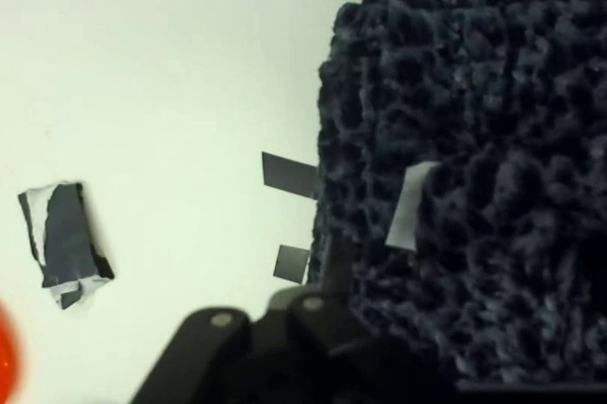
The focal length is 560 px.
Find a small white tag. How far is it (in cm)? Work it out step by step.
Pixel: (410, 208)
Edges: (400, 248), (423, 162)
Apparent size = sqrt((423 - 400)^2 + (248 - 162)^2) = 89 px
Physical size ≈ 2.7 cm
Distance from the camera = focal length * physical size / apparent size = 560 * 2.7 / 89 = 17.0 cm
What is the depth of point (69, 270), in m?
0.351
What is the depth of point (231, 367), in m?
0.105
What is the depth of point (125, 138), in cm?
33.6
